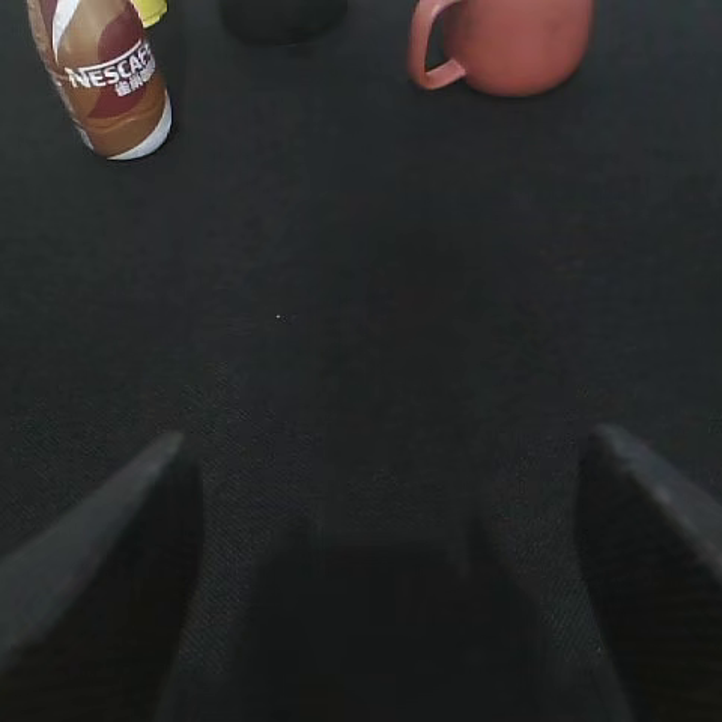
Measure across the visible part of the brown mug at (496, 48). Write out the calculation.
Physical span ~ 8.9 cm
Endpoints: (408, 48), (587, 48)
Span in pixels = 587 - 408 = 179 px
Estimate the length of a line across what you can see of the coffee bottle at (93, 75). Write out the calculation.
Physical span ~ 4.5 cm
Endpoints: (56, 88), (153, 56)
Span in pixels = sqrt((153 - 56)**2 + (88 - 56)**2) = 102 px
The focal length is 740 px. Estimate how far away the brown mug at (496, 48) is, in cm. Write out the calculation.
Depth = focal length * physical span / span in pixels = 740 * 8.9 / 179 = 36.8 cm
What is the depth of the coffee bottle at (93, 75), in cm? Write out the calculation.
Depth = focal length * physical span / span in pixels = 740 * 4.5 / 102 = 32.6 cm
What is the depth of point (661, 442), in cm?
25.9
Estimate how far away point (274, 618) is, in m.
0.23
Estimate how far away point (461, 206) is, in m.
0.34
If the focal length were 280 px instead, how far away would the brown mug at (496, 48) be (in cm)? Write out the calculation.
Depth = focal length * physical span / span in pixels = 280 * 8.9 / 179 = 13.9 cm
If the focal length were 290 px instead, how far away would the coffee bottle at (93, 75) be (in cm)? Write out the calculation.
Depth = focal length * physical span / span in pixels = 290 * 4.5 / 102 = 12.8 cm
